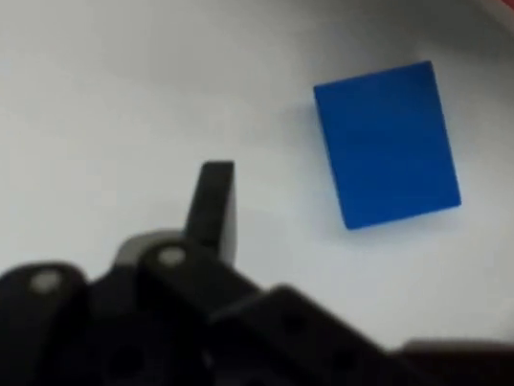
Quick check: the blue block wider than 2.8 in? Answer yes or no.

No.

How much distance separates the camera from the tabletop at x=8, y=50 (inches)? Digits only.

7.2

